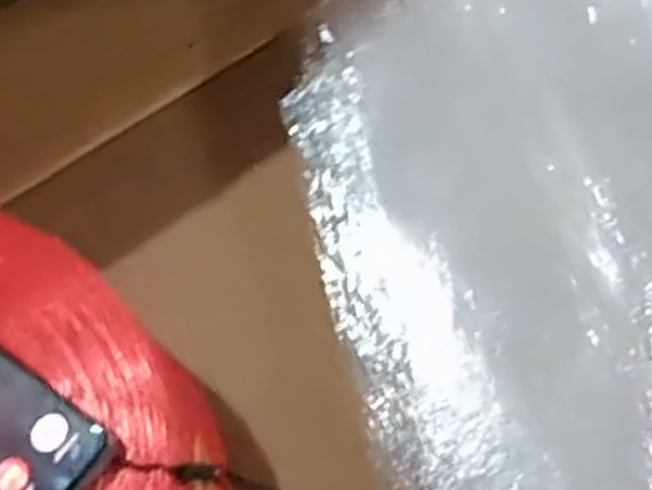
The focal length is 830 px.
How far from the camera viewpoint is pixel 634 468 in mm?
436

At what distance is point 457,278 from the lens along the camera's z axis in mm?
481

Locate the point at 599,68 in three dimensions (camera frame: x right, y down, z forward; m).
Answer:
(0.181, -0.115, 0.538)

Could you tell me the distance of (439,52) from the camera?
1.749 ft

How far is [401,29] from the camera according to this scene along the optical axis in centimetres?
53.9

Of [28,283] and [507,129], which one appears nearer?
[28,283]

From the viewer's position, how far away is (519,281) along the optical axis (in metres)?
0.479

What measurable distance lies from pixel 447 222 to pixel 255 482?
189 mm

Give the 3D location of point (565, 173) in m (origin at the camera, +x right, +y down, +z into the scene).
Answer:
(0.151, -0.045, 0.511)

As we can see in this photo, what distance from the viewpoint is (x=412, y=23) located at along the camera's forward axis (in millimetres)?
542

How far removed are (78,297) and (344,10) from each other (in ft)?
0.868

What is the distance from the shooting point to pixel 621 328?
47.1cm

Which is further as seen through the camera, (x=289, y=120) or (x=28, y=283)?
(x=289, y=120)

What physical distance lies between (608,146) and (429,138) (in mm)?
117

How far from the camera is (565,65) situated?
53.9 centimetres

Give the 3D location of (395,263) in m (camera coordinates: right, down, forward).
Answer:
(0.043, 0.011, 0.492)

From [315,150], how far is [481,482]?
0.229 metres

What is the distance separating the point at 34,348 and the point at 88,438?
0.059 metres

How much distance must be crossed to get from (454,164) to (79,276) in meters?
0.224

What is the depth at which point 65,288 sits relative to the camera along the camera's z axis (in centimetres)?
41.8
